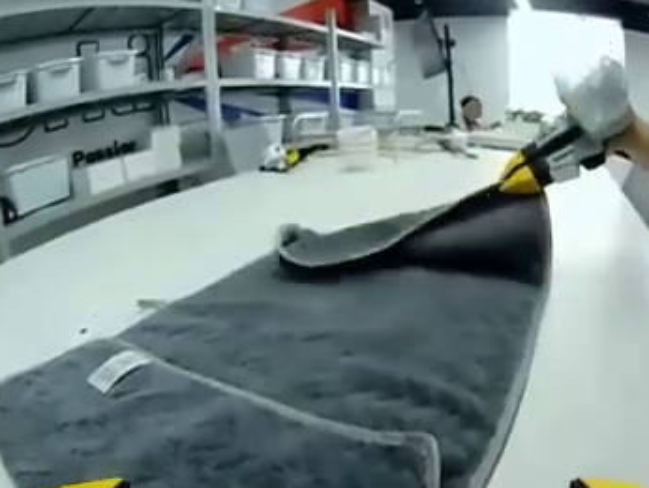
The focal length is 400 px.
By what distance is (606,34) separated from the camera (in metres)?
3.919

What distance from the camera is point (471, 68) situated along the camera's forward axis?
526.0 cm

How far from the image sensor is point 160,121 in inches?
111.82

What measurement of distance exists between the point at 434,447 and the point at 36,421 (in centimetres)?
27.1

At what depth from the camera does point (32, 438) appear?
0.644 ft

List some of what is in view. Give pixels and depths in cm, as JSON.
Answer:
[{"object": "white label", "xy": [117, 366], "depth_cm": 27.7}]

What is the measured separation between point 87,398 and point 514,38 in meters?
6.230

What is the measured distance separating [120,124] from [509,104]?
16.201ft

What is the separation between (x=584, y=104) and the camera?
31.3 cm

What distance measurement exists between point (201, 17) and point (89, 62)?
853 millimetres

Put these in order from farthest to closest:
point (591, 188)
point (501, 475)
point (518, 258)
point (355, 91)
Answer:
point (355, 91), point (591, 188), point (518, 258), point (501, 475)

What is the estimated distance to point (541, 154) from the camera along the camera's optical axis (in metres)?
0.396

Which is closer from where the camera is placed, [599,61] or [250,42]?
[599,61]

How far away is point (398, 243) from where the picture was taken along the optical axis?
448 millimetres

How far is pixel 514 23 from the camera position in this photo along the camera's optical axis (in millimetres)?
4692

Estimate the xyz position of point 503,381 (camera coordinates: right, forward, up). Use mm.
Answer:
(118, 232, -88)

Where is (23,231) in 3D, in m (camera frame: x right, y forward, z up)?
(-1.563, 1.645, 0.142)

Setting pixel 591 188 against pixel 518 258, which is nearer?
pixel 518 258
